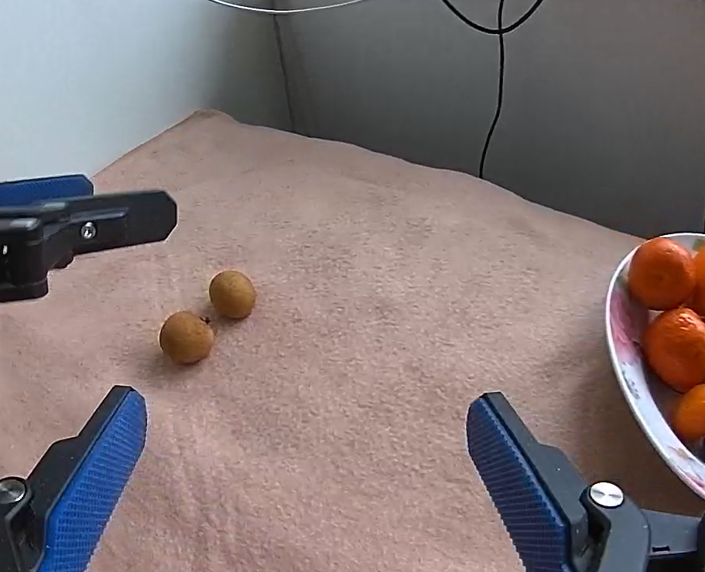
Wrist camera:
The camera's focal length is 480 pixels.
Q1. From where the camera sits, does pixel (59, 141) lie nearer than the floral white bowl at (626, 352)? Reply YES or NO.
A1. NO

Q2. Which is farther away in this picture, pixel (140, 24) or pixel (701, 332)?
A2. Pixel (140, 24)

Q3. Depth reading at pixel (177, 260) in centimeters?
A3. Approx. 29.5 centimeters

